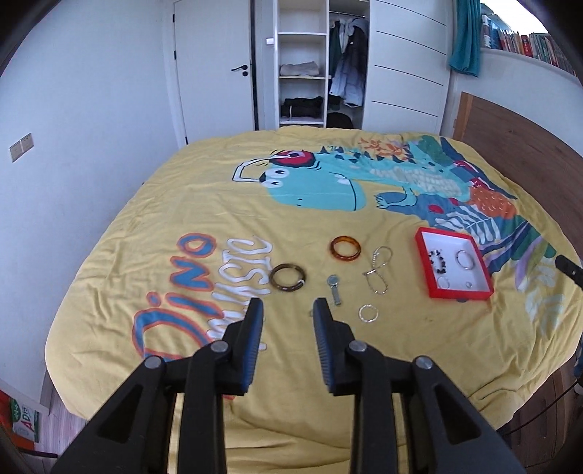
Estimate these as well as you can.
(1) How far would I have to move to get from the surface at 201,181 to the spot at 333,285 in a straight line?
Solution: Roughly 24.8 inches.
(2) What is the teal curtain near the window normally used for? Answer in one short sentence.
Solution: It is used to block light and give privacy at the window.
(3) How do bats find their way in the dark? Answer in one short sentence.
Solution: Many bats make high-pitched sounds and listen for the echoes.
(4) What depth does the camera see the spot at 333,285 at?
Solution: Its depth is about 18.2 inches.
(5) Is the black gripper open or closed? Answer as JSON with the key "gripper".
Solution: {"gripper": "open"}
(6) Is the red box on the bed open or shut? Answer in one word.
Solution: Open
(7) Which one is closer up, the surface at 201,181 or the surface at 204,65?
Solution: Pretty sure it's the surface at 201,181.
